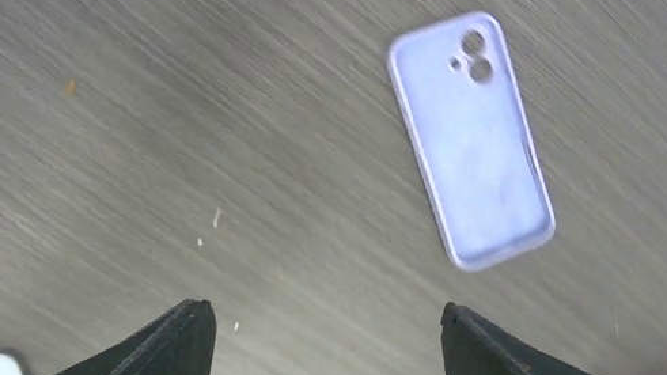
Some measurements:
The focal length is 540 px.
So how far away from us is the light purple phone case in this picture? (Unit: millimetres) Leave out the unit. 348
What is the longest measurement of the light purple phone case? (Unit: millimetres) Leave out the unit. 159
